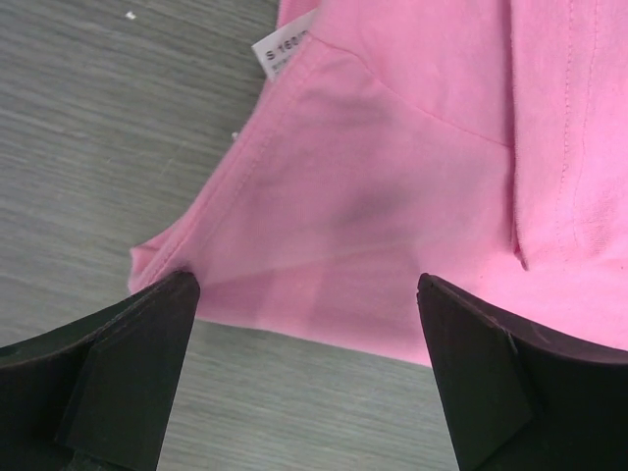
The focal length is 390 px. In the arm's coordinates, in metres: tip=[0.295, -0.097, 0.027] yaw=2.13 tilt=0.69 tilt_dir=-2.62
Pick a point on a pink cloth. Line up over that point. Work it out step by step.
Pink cloth: at (419, 142)
Where the gripper would land: (305, 274)
Offset right in the image ≈ 0.046 m
Offset up in the image ≈ 0.054 m
Image right, in the arm's axes = (cos(yaw), sin(yaw)) = (cos(2.13), sin(2.13)) = (-0.531, 0.848)
Image up, in the arm's axes = (-sin(yaw), cos(yaw)) = (-0.848, -0.531)
Move = offset right × image right + offset up × image up = 0.046 × (-0.531, 0.848) + 0.054 × (-0.848, -0.531) = (-0.070, 0.010) m
Target = tip + move = (0.295, -0.097) + (-0.070, 0.010) = (0.225, -0.087) m
Distance to move = √((-0.070)² + 0.010²) = 0.071 m
Already lined up (within 0.02 m)? 0.071 ≥ 0.02, so no
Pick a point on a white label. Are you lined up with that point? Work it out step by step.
White label: at (273, 51)
Where the gripper would land: (305, 274)
Offset right in the image ≈ -0.011 m
Offset up in the image ≈ 0.087 m
Image right, in the arm's axes = (cos(yaw), sin(yaw)) = (cos(2.13), sin(2.13)) = (-0.531, 0.848)
Image up, in the arm's axes = (-sin(yaw), cos(yaw)) = (-0.848, -0.531)
Move = offset right × image right + offset up × image up = -0.011 × (-0.531, 0.848) + 0.087 × (-0.848, -0.531) = (-0.068, -0.056) m
Target = tip + move = (0.295, -0.097) + (-0.068, -0.056) = (0.227, -0.153) m
Distance to move = √((-0.068)² + (-0.056)²) = 0.088 m
Lined up (within 0.02 m)? 0.088 ≥ 0.02, so no
